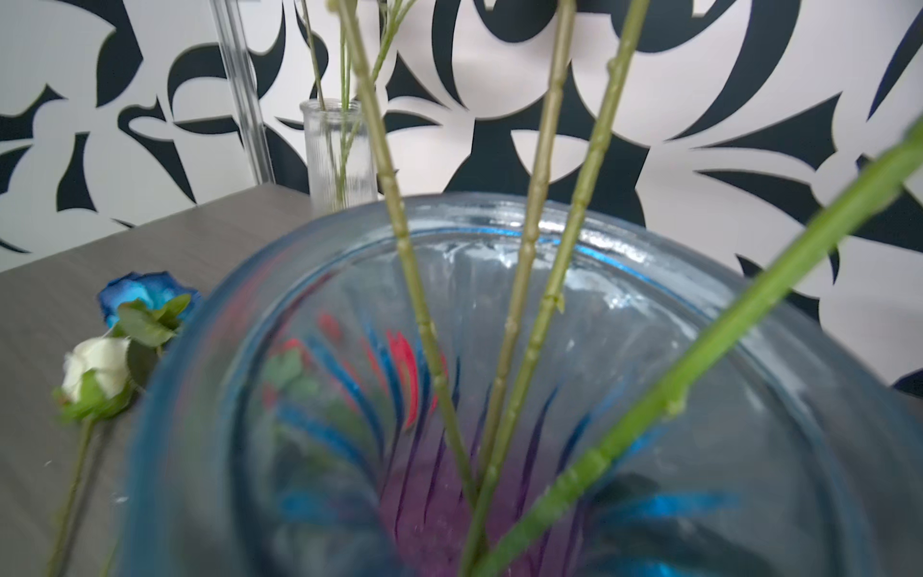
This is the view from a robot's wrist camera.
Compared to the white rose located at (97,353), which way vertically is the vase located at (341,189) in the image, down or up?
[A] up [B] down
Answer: [A]
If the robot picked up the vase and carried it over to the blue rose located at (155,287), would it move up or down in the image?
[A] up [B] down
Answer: [B]
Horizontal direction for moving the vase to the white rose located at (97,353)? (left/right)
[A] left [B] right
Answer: [A]
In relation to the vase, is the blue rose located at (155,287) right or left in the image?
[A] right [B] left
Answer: [B]
